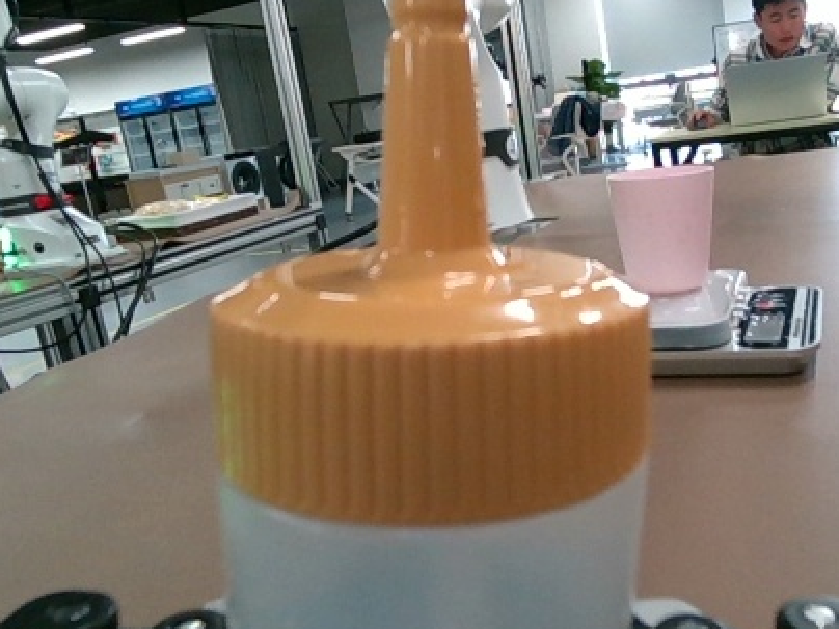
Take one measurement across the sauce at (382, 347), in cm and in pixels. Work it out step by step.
True span ≈ 4.5 cm
Endpoints: (212, 347), (648, 347)
Span in pixels = 648 - 212 = 436 px
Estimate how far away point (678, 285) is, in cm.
56.1
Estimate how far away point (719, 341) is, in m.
0.50
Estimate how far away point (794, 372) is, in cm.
48.8
